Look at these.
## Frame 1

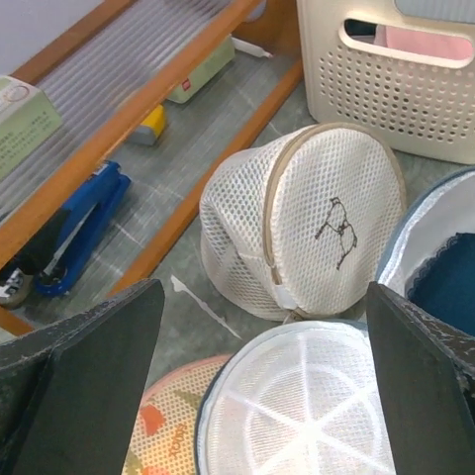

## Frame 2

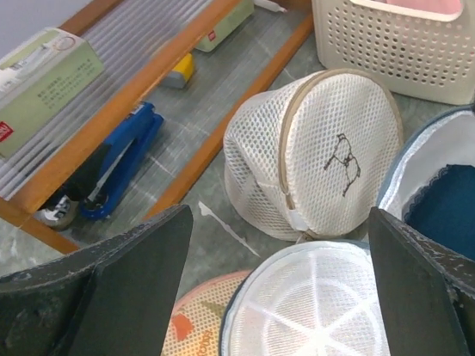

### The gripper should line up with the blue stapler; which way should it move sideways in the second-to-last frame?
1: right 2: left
2

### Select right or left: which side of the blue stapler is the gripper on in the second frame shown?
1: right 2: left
1

